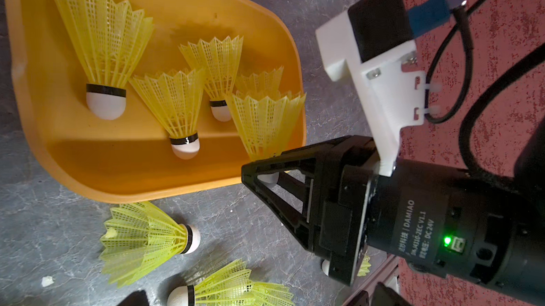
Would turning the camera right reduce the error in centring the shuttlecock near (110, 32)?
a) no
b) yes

a

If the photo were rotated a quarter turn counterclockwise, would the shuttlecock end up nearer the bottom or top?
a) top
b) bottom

b

